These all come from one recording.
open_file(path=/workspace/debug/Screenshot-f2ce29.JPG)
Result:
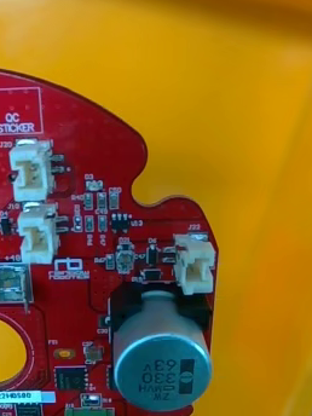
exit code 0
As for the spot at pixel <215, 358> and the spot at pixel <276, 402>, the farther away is the spot at pixel <215, 358>.
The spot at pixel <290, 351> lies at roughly 21.1 cm from the camera.
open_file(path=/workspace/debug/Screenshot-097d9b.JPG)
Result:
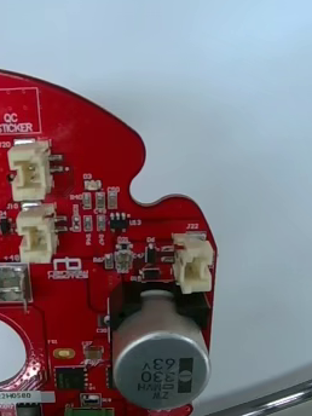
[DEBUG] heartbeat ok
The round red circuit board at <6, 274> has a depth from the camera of 9.2 cm.
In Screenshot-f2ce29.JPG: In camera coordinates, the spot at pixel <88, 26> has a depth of 19.9 cm.
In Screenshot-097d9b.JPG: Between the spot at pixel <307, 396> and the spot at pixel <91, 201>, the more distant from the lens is the spot at pixel <307, 396>.
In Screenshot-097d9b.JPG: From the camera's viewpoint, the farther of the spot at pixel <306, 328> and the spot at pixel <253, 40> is the spot at pixel <306, 328>.
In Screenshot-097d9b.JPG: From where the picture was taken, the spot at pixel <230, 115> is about 16.8 cm away.
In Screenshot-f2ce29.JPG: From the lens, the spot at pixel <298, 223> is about 22.5 cm away.
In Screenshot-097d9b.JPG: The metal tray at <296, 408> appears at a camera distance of 20.7 cm.
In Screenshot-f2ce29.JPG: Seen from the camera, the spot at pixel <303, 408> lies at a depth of 21.0 cm.
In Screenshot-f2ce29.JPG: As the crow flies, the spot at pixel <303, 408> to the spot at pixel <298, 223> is 8.2 cm.
